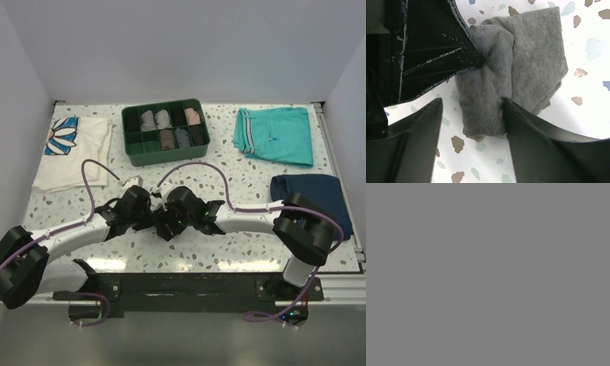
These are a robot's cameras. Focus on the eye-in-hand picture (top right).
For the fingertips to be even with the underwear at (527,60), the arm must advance 2.6 centimetres.
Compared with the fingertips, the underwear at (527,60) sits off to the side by 4.7 centimetres to the right.
